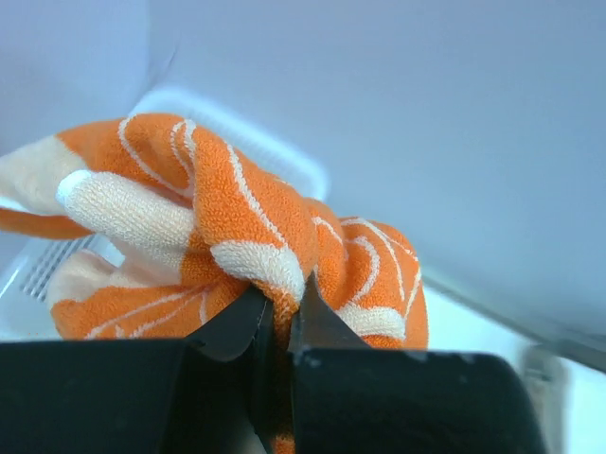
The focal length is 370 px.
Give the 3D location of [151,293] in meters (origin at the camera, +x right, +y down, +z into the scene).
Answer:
(-0.056, 0.024, 0.140)

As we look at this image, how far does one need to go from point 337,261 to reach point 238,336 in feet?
0.248

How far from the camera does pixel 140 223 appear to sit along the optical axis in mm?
122

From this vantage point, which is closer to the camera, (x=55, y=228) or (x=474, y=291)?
(x=55, y=228)

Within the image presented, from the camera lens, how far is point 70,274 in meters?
0.155

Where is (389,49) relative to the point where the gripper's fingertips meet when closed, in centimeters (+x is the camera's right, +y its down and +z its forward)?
(8.4, -18.0, 18.2)

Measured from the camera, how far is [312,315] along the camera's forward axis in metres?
0.092

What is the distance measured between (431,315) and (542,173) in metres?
0.341

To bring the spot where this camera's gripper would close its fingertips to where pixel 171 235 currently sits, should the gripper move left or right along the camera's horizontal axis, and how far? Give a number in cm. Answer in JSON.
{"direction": "left", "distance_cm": 3.8}

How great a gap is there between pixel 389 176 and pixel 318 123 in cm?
11.7

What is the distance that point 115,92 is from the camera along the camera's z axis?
17.83 inches

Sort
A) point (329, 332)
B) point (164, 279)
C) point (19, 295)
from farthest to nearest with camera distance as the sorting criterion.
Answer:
point (19, 295), point (164, 279), point (329, 332)

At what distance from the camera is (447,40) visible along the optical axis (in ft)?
1.004

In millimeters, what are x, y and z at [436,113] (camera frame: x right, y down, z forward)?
(135, -119, 372)

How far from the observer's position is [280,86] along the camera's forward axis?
1.362 feet

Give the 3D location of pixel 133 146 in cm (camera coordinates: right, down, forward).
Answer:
(-5.8, -2.9, 12.7)

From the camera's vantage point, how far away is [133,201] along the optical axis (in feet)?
0.402

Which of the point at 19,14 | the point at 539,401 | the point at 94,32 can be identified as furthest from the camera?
the point at 539,401

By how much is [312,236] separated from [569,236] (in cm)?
47.0

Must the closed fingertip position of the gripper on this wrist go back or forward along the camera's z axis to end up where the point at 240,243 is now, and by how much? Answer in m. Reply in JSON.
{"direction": "back", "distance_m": 0.039}

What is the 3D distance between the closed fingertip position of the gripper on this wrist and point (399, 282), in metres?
0.045

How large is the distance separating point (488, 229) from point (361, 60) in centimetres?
29.9

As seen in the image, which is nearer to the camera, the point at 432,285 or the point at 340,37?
the point at 340,37

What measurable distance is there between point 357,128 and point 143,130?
338 millimetres

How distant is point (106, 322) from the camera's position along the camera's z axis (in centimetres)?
13.9

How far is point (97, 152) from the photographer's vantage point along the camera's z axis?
12.9 cm

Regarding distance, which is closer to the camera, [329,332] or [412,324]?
[329,332]
